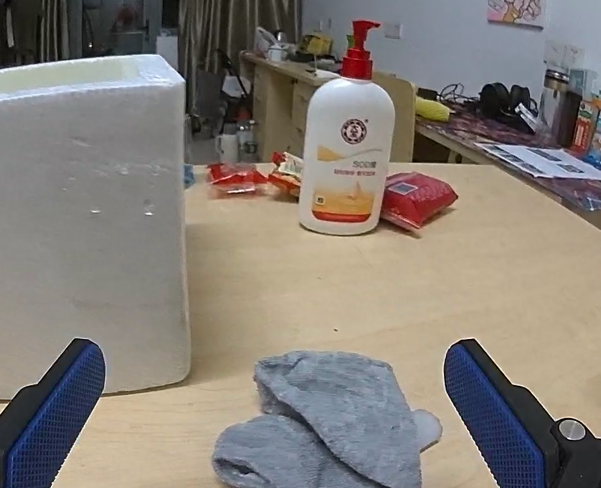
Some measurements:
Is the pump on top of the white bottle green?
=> No, the pump on the white bottle is red.
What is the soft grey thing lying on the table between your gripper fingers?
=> A grey cloth item
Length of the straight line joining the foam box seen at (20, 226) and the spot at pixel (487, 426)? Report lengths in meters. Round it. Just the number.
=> 0.17
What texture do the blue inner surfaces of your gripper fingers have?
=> A fine grid of small bumps
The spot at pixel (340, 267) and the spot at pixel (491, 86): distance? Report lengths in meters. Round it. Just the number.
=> 1.11
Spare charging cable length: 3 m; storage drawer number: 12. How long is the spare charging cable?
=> 3 m
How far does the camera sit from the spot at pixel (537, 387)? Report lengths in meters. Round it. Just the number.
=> 0.23
